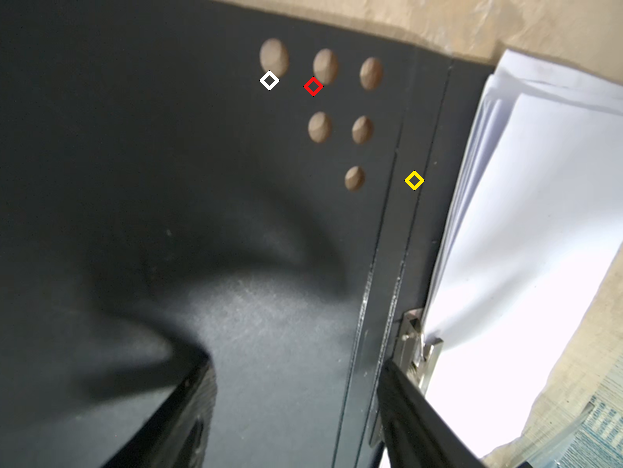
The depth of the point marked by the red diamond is 6.9 cm.
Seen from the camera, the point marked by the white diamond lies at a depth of 6.4 cm.
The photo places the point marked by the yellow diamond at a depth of 9.9 cm.
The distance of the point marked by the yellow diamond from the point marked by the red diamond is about 5.2 cm.
